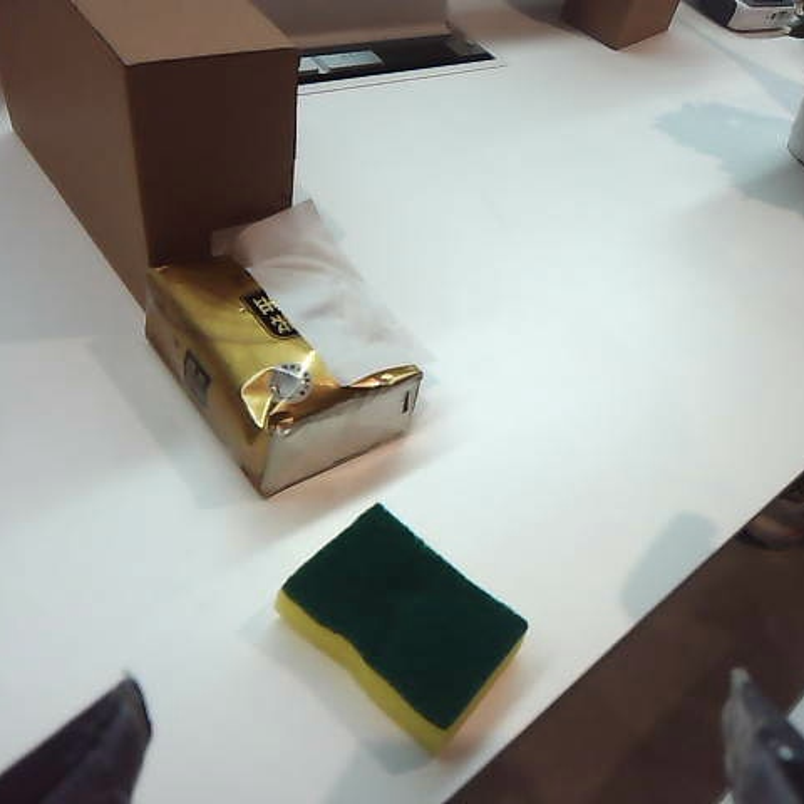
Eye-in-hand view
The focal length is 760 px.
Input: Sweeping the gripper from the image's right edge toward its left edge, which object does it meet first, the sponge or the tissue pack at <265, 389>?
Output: The sponge.
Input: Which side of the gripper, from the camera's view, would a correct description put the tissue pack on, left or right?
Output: Left.
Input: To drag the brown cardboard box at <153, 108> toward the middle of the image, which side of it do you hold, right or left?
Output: Right.
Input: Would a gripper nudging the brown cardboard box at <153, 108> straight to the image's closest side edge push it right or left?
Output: Left.
